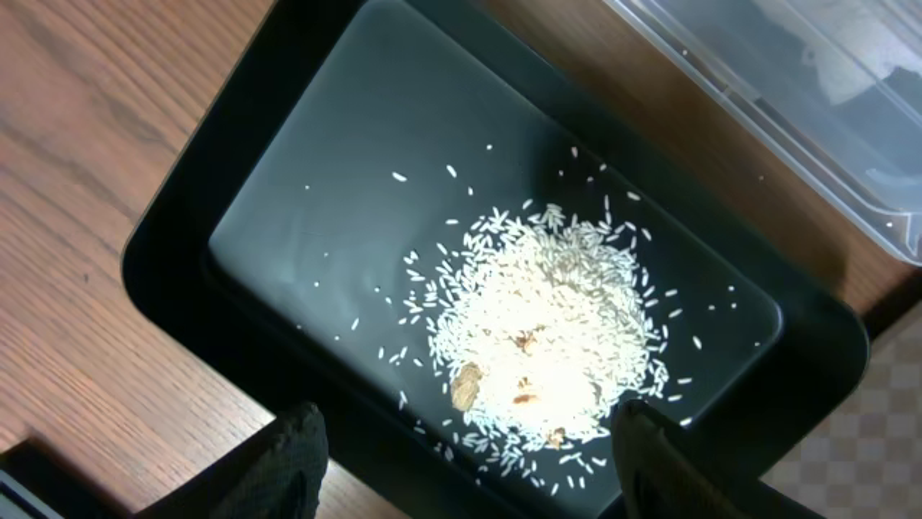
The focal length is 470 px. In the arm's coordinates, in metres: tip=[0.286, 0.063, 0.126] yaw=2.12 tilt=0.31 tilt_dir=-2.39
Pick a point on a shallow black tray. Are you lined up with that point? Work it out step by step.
Shallow black tray: at (775, 387)
Going straight down, the gripper lands at: (480, 289)
Offset right in the image ≈ 0.136 m
Offset up in the image ≈ -0.040 m
Image right, in the arm's axes = (cos(yaw), sin(yaw)) = (cos(2.12), sin(2.12)) = (-0.522, 0.853)
Image up, in the arm's axes = (-sin(yaw), cos(yaw)) = (-0.853, -0.522)
Move = offset right · image right + offset up · image up = 0.136 · (-0.522, 0.853) + (-0.040) · (-0.853, -0.522) = (-0.037, 0.137) m
New position = tip + move = (0.286, 0.063) + (-0.037, 0.137) = (0.249, 0.200) m
Distance to move = √((-0.037)² + 0.137²) = 0.142 m
Lined up (within 0.02 m)? 0.142 ≥ 0.02, so no
